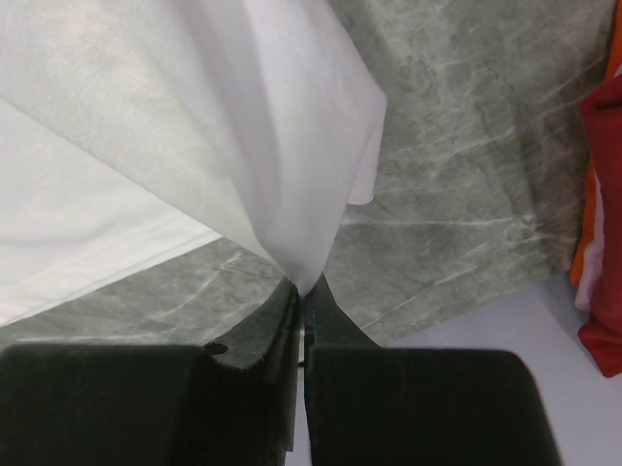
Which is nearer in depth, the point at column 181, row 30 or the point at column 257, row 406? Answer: The nearer one is the point at column 257, row 406.
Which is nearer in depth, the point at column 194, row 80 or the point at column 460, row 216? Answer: The nearer one is the point at column 194, row 80.
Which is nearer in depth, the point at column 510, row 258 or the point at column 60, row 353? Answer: The nearer one is the point at column 60, row 353.
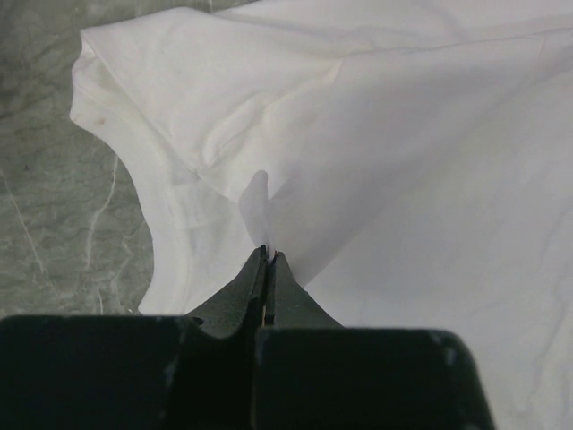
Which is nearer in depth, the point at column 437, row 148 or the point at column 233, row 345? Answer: The nearer one is the point at column 233, row 345.
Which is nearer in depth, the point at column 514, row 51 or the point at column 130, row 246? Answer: The nearer one is the point at column 514, row 51.
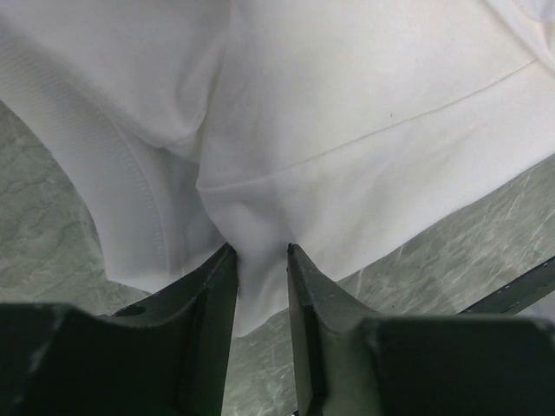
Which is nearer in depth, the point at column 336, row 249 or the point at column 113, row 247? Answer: The nearer one is the point at column 113, row 247.
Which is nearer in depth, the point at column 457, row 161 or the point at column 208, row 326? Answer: The nearer one is the point at column 208, row 326.
